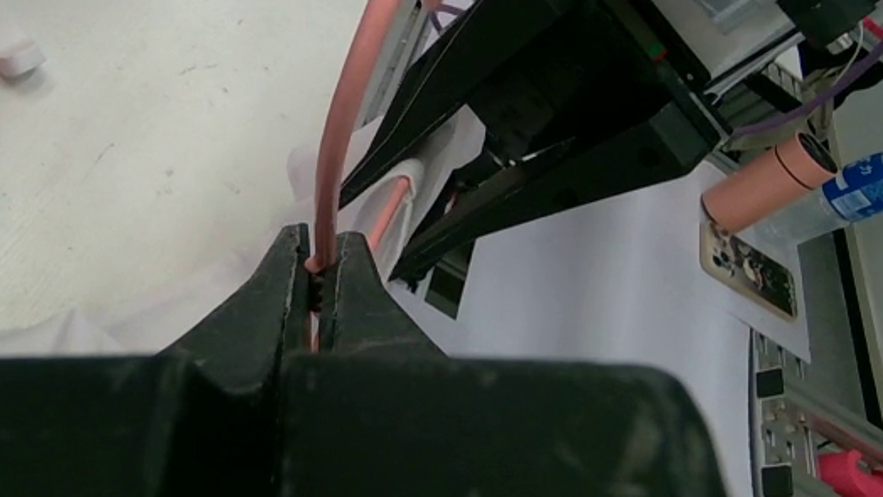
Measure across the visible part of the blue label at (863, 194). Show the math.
True span ≈ 6.2 cm
Edge pixels: (851, 165), (872, 215)
Apparent span = sqrt((872 - 851)^2 + (215 - 165)^2) = 54 px
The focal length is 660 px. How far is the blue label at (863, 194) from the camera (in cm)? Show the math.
Depth = focal length * true span / apparent span = 660 * 6.2 / 54 = 75.8 cm
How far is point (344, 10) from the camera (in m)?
0.70
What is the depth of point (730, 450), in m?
0.67
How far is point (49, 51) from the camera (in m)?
0.52
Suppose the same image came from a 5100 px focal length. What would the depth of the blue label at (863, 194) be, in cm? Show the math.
Depth = focal length * true span / apparent span = 5100 * 6.2 / 54 = 585.6 cm
